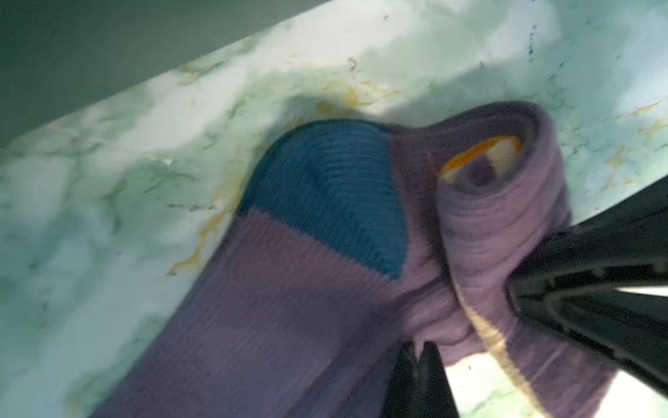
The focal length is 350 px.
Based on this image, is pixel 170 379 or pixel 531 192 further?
pixel 170 379

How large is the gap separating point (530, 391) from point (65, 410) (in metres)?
0.128

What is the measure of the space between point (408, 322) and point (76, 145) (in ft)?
0.350

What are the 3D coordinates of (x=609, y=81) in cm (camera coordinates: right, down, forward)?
(11.9, -5.1, 12.6)

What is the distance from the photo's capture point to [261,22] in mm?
104

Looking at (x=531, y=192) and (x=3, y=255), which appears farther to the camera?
(x=3, y=255)

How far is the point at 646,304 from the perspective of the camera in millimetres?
88

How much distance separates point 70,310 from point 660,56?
0.236m

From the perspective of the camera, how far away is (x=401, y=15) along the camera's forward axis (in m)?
0.117

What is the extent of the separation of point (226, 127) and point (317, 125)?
0.089 ft

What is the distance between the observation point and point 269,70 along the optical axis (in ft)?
0.379

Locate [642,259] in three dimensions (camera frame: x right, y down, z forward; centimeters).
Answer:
(6.7, 1.1, 6.6)

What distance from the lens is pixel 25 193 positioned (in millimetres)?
114

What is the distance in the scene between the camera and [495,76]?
4.79 inches

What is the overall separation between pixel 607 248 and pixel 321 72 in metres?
0.097

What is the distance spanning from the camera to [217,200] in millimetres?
118

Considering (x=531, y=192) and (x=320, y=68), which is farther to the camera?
(x=320, y=68)

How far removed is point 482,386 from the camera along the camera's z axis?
132 millimetres

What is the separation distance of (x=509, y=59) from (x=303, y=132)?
8.4 cm

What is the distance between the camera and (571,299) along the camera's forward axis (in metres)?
0.095

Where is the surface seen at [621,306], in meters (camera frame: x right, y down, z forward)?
(0.082, 0.027, 0.089)
